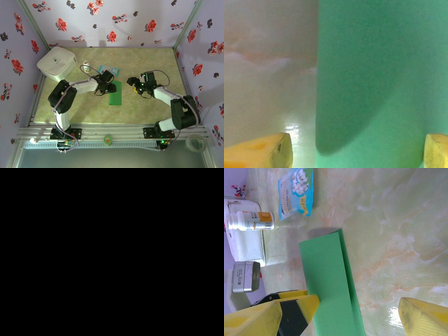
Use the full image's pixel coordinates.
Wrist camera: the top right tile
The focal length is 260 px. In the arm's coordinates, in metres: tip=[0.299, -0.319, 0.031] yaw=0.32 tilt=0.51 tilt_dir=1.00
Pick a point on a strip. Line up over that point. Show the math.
Strip: pixel (408, 41)
Where the gripper would land: (344, 114)
Gap right in the image ≈ 0.028 m
Gap up in the image ≈ 0.029 m
Image right, in the arm's axes = (cos(yaw), sin(yaw)) = (cos(0.32), sin(0.32)) = (0.949, 0.315)
Image up, in the arm's axes = (-sin(yaw), cos(yaw)) = (-0.315, 0.949)
Move = gap right × image right + gap up × image up = 0.028 × (0.949, 0.315) + 0.029 × (-0.315, 0.949) = (0.017, 0.036) m
Target = tip + move = (0.299, -0.319) + (0.017, 0.036) = (0.316, -0.283) m
Distance to move = √(0.017² + 0.036²) = 0.040 m
Already lined up (within 0.02 m)? 0.040 ≥ 0.02, so no
